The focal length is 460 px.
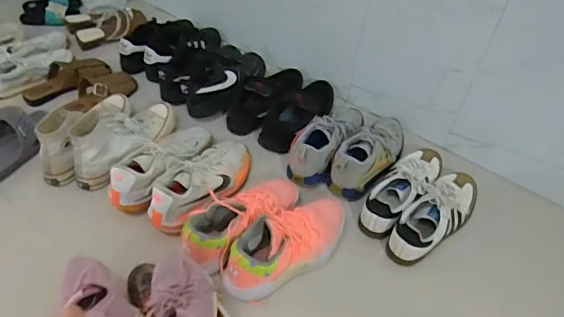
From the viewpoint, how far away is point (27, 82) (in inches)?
53.52

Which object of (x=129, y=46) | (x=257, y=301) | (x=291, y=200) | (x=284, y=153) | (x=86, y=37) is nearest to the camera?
(x=257, y=301)

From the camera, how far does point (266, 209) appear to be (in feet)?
3.197

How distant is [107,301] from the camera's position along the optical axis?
0.698 metres

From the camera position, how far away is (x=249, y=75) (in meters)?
1.355

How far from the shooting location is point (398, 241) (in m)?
0.971

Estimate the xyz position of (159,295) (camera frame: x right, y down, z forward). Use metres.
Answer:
(-0.200, 0.224, 0.749)

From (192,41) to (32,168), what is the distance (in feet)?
2.028

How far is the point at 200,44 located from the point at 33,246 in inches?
30.19

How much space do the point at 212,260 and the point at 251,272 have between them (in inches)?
4.77

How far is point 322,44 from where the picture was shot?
1456 mm

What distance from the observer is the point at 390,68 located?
4.310 ft

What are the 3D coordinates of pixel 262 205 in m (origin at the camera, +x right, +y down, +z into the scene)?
(-0.042, 0.100, 0.983)

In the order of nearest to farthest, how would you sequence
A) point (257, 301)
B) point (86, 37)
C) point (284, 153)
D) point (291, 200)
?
1. point (257, 301)
2. point (291, 200)
3. point (284, 153)
4. point (86, 37)

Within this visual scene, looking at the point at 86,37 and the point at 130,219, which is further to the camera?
the point at 86,37

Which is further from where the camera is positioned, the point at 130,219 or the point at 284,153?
the point at 284,153

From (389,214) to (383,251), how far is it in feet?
0.288

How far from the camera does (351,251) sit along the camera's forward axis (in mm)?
1037

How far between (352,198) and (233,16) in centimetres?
85.1

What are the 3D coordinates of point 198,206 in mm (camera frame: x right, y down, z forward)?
(-182, 105, 996)

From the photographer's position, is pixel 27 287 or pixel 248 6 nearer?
pixel 27 287

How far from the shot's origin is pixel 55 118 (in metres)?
1.077

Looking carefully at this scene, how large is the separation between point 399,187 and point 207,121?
0.573 meters
